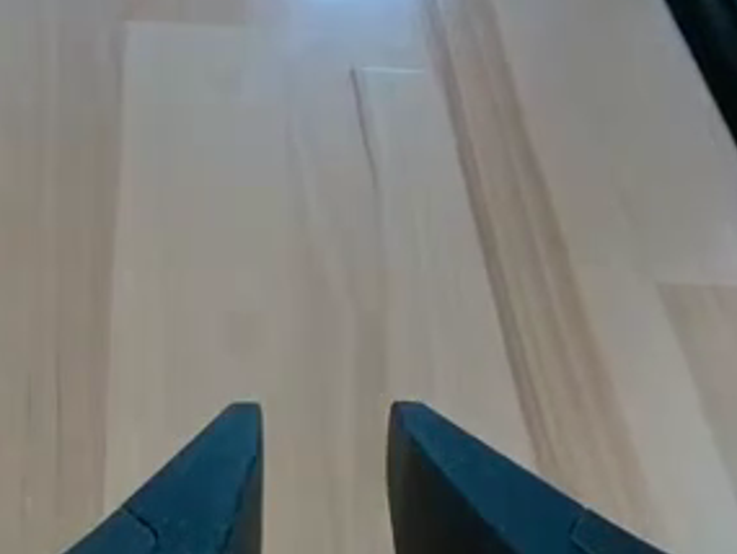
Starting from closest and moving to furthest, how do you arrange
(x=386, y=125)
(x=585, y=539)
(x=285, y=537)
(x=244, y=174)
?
(x=585, y=539) < (x=285, y=537) < (x=244, y=174) < (x=386, y=125)

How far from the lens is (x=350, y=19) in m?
0.266

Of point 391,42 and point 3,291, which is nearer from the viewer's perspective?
point 3,291

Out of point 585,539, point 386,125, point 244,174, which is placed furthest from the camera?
point 386,125

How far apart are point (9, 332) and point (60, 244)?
26mm

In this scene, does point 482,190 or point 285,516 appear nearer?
point 285,516

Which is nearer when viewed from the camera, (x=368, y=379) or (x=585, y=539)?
(x=585, y=539)

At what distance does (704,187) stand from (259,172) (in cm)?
13.2

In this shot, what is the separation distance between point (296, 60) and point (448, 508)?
190 millimetres

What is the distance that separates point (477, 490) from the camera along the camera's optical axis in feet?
0.264

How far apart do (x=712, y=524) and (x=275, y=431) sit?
100mm

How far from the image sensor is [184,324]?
0.190 metres

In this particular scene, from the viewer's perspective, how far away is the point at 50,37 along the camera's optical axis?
23.0 cm

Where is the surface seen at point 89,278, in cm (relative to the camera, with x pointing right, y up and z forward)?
(-6.6, 0.0, 19.0)

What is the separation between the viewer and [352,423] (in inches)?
7.41

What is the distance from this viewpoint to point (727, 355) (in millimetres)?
228

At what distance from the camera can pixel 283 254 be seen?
20.9 cm

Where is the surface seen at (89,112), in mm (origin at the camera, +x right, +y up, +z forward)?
(-75, 44, 218)

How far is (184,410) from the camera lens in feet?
0.586

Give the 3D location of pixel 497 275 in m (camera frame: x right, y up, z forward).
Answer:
(0.032, 0.000, 0.223)

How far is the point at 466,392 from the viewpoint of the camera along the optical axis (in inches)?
7.90

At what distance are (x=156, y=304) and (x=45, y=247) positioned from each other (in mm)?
31

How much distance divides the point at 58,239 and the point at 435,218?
98 mm
